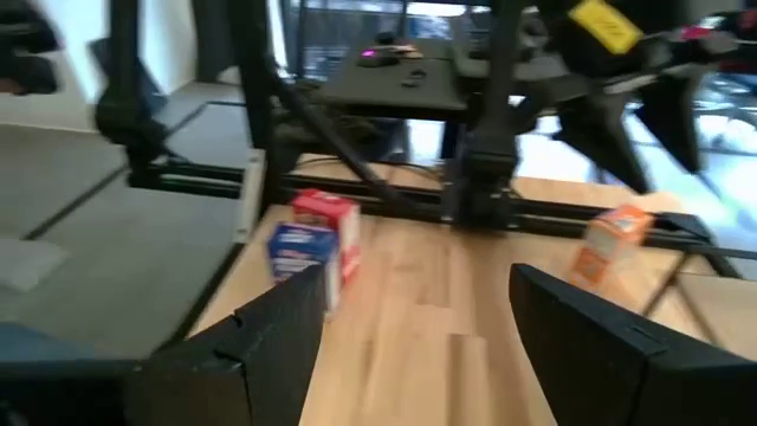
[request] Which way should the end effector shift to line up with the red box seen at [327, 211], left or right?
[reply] left
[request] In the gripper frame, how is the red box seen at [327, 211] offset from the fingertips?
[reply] left by 8.4 cm, then down by 11.0 cm, then forward by 35.4 cm
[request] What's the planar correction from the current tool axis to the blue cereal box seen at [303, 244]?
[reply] left by 10.3 cm, then down by 12.6 cm
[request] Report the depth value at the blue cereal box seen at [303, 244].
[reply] about 42.7 cm
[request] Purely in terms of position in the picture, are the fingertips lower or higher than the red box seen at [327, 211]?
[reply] lower
